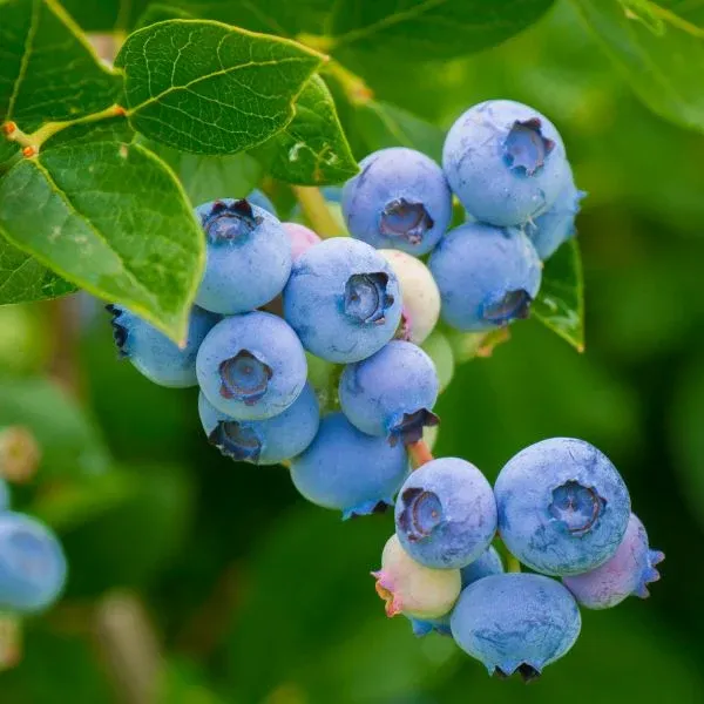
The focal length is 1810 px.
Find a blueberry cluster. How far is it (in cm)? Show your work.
Pixel: (386, 369)
Edge pixels: (325, 195), (550, 660)
Size in pixels = sqrt((550 - 325)^2 + (660 - 195)^2) = 517 px
Physical size ≈ 6.4 cm
Distance from the camera = focal length * physical size / size in pixels = 1810 * 6.4 / 517 = 22.4 cm
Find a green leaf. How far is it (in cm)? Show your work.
Pixel: (211, 83)
Edge pixels: (127, 81), (300, 86)
Size in pixels = sqrt((300 - 127)^2 + (86 - 81)^2) = 173 px
Physical size ≈ 2.1 cm
Distance from the camera = focal length * physical size / size in pixels = 1810 * 2.1 / 173 = 22.0 cm
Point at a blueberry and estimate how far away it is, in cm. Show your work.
Pixel: (561, 507)
Edge pixels: (530, 446), (593, 568)
Size in pixels = sqrt((593 - 530)^2 + (568 - 446)^2) = 137 px
Physical size ≈ 1.6 cm
Distance from the camera = focal length * physical size / size in pixels = 1810 * 1.6 / 137 = 21.1 cm
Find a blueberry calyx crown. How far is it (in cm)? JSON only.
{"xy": [230, 221], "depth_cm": 21.5}
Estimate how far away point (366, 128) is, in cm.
28.5
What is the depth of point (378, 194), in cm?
23.9
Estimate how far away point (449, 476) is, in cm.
21.5
